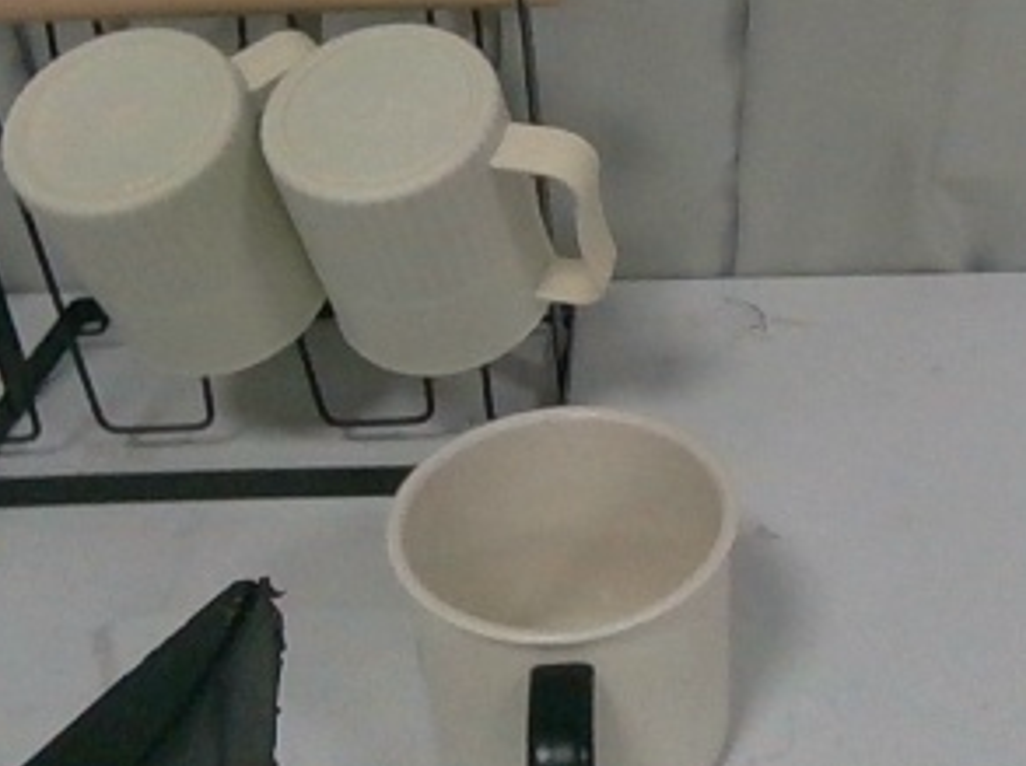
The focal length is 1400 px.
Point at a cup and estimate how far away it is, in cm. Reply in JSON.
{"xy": [558, 536], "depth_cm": 43.2}
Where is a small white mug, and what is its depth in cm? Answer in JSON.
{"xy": [404, 169], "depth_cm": 41.1}
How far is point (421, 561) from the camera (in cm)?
37.9
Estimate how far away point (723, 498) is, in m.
0.369
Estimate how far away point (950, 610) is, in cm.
45.4
